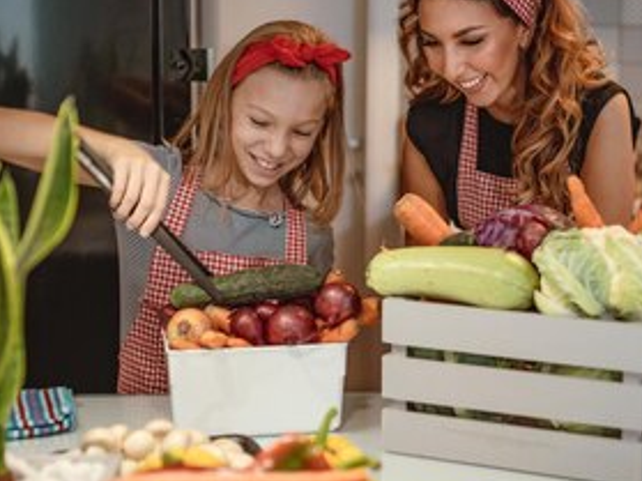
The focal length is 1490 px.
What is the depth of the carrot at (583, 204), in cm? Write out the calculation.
Opposite edges: (569, 175), (598, 227)
Physical size ≈ 7.3 cm
Size in the image = √((598 − 569)² + (227 − 175)²) = 60 px
Depth = focal length × physical size / size in the image = 1490 × 7.3 / 60 = 181.3 cm
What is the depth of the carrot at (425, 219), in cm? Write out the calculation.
Opposite edges: (398, 199), (440, 244)
Physical size ≈ 7.4 cm
Size in the image = √((440 − 398)² + (244 − 199)²) = 62 px
Depth = focal length × physical size / size in the image = 1490 × 7.4 / 62 = 177.8 cm
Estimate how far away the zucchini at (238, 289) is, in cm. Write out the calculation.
Opposite edges: (170, 295), (326, 278)
Physical size ≈ 18.2 cm
Size in the image = √((326 − 170)² + (295 − 278)²) = 157 px
Depth = focal length × physical size / size in the image = 1490 × 18.2 / 157 = 172.7 cm
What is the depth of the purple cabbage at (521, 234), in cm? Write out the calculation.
Opposite edges: (472, 237), (569, 223)
Physical size ≈ 11.2 cm
Size in the image = √((569 − 472)² + (237 − 223)²) = 98 px
Depth = focal length × physical size / size in the image = 1490 × 11.2 / 98 = 170.3 cm
